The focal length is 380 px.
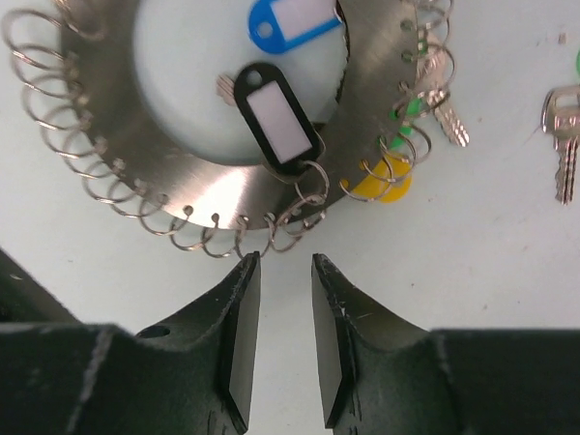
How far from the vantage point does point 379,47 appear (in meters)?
0.15

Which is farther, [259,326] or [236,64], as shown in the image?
[259,326]

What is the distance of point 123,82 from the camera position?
5.95 inches

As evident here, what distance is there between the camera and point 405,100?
0.16 meters

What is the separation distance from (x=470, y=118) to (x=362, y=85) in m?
0.05

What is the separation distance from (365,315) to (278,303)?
0.10 m

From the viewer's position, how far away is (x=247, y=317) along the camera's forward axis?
108 millimetres

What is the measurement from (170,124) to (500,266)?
0.17 metres

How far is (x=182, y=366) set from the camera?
0.151 ft

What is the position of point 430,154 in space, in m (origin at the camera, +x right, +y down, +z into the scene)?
(0.063, -0.028, 0.169)

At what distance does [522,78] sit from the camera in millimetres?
165

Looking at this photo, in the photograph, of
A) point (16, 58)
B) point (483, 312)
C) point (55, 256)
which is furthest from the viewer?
point (483, 312)

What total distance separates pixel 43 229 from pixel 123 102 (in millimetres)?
67

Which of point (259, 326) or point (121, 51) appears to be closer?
point (121, 51)

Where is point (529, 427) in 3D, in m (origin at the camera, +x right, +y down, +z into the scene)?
(0.019, 0.016, 0.029)

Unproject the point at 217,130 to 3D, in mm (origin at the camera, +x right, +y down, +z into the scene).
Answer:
(-31, -37, 160)

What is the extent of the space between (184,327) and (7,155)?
0.13 m

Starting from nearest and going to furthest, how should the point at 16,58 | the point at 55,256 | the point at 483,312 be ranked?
1. the point at 16,58
2. the point at 55,256
3. the point at 483,312

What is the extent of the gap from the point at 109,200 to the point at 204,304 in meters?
0.10

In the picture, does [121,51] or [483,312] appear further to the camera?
[483,312]

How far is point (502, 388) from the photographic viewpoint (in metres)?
0.03

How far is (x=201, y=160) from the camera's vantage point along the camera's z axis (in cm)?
16.0

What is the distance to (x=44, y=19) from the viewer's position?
0.475 feet
